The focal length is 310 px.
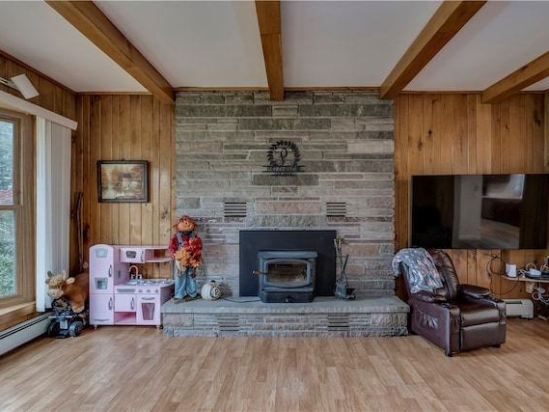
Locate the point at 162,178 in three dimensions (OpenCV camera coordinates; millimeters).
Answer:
(-1391, -349, 3889)

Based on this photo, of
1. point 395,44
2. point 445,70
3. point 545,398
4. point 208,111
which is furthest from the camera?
point 208,111

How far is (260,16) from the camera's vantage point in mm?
2035

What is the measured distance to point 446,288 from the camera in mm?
3239

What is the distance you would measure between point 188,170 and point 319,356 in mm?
2512

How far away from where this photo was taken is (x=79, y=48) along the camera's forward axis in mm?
2781

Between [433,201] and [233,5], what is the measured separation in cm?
283

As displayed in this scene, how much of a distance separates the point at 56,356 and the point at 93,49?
9.19ft

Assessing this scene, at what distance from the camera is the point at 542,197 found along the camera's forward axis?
133 inches

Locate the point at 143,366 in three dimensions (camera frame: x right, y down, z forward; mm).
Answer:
(-1125, 1379, 2687)

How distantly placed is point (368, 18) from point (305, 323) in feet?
9.38

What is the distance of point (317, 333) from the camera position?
3246 millimetres

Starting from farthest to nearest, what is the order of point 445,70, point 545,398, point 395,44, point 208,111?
point 208,111
point 445,70
point 395,44
point 545,398

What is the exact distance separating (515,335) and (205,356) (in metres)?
3.21

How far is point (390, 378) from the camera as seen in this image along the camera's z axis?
240 centimetres

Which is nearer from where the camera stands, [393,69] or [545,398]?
[545,398]

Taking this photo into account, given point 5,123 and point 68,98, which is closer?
point 5,123

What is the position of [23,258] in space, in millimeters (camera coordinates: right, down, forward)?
(-2575, 536, 3267)

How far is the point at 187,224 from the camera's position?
3.51m

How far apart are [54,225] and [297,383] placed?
118 inches

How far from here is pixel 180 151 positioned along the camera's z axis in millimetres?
3756

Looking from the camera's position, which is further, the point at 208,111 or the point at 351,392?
the point at 208,111

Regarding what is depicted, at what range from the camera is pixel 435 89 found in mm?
3619
